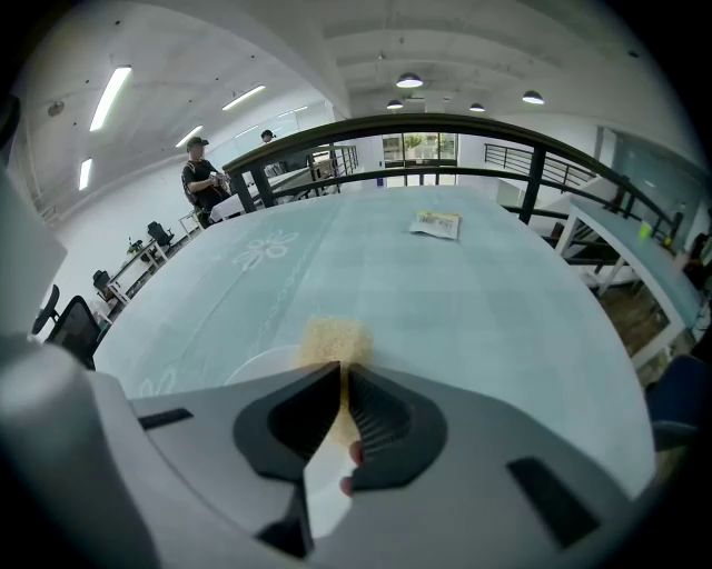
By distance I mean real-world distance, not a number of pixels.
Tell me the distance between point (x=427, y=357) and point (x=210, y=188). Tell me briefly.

Approximately 98.7 inches.

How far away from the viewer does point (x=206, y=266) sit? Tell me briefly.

Somewhere near 13.8 inches.

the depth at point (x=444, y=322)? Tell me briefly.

5.8 inches from the camera.

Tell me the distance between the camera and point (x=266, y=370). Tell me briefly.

5.3 inches.

